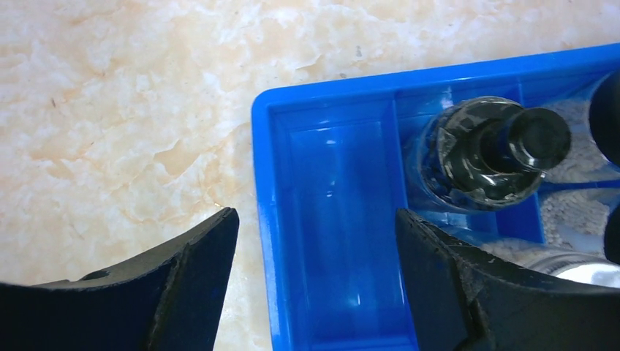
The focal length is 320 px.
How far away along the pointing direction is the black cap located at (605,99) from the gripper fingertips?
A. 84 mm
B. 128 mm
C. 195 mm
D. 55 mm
D
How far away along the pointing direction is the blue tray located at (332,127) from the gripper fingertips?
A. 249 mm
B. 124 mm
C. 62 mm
B
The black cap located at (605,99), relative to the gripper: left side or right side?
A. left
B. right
B
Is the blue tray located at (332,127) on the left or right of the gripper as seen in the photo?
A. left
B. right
B
